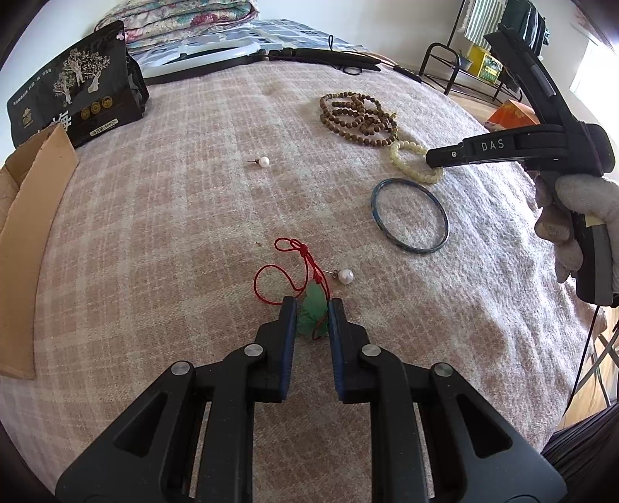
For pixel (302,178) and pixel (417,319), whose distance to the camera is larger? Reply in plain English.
Between pixel (302,178) and pixel (417,319), the object deeper in the scene is pixel (302,178).
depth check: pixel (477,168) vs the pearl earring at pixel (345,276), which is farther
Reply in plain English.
Of the two, pixel (477,168) and the pearl earring at pixel (345,276), the farther is pixel (477,168).
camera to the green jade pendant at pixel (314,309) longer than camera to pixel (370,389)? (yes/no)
yes
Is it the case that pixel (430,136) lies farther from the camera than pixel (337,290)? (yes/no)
yes
